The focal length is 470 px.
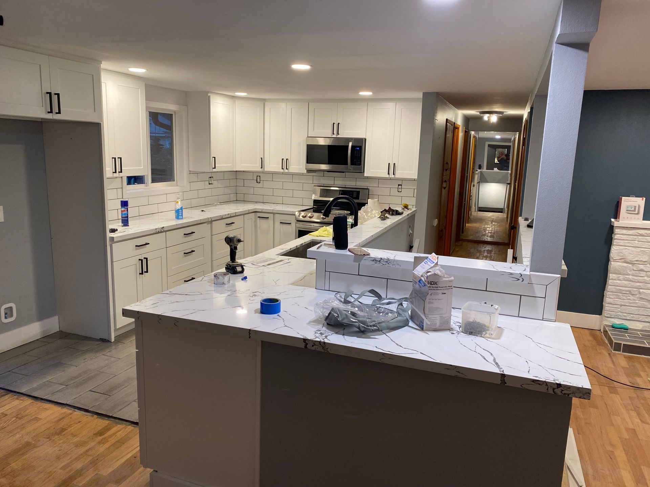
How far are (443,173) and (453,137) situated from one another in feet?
2.85

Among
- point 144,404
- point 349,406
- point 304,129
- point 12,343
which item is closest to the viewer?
point 349,406

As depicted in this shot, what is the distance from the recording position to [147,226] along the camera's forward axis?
165 inches

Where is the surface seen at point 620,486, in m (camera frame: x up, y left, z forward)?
(-1.23, -1.49, 2.37)

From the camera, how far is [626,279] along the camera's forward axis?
4293 millimetres

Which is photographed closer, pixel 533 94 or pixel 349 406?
pixel 349 406

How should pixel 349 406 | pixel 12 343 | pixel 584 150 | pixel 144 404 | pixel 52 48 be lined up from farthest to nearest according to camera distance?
pixel 584 150, pixel 12 343, pixel 52 48, pixel 144 404, pixel 349 406

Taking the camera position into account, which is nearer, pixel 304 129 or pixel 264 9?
pixel 264 9

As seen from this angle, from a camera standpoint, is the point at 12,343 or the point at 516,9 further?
the point at 12,343

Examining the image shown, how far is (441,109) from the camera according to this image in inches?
203

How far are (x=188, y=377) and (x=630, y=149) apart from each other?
4.20m

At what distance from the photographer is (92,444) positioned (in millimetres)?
2512

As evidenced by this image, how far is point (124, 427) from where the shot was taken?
2682 mm

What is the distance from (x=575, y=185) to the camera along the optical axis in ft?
14.3

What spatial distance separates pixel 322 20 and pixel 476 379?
5.54 ft

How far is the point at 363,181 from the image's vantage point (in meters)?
5.86

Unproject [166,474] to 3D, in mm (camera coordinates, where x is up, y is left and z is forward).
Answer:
(-1044, 717, 2119)

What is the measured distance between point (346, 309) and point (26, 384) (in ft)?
8.16

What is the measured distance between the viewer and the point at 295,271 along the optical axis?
2742mm

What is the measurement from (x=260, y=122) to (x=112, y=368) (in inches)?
138

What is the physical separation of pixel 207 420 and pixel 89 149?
8.19ft

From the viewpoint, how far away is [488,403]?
1.58 meters

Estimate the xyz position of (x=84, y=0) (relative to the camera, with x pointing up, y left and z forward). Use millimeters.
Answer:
(1039, 1029, 2006)
